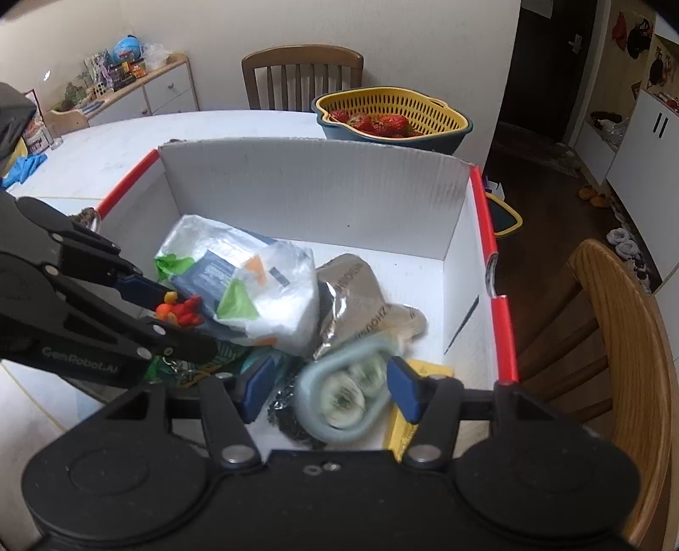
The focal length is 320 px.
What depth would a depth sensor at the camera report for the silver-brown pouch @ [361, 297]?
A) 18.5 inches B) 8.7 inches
B
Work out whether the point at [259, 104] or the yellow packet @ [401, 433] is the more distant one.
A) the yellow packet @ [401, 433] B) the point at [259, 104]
B
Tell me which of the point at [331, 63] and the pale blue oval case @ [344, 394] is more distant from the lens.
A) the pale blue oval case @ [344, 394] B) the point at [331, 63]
B
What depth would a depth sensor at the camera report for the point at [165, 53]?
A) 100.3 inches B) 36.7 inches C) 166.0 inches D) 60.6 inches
B
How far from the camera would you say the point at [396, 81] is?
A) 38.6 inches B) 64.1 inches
A
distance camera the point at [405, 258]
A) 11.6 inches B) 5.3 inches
A
